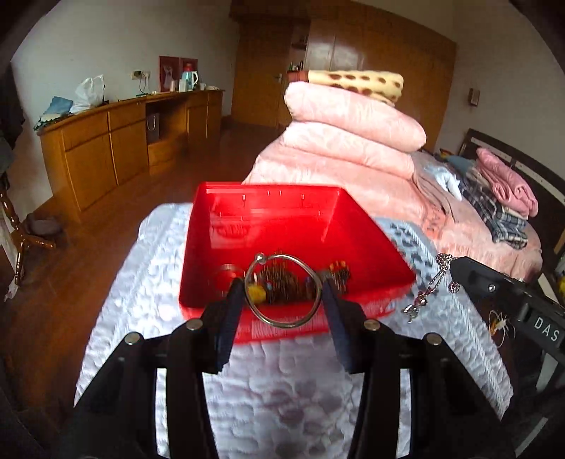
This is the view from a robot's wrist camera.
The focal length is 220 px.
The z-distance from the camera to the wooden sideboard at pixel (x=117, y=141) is 107.3 cm.
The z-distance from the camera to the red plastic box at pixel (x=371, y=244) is 29.8 cm.
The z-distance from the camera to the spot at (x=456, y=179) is 103.7 cm.
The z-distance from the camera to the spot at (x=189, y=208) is 37.1 cm.
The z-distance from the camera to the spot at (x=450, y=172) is 87.4 cm.
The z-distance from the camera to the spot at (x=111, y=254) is 86.4 cm.
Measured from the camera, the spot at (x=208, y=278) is 25.4 cm away.
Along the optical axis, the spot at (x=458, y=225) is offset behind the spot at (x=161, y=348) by 64.2 cm.
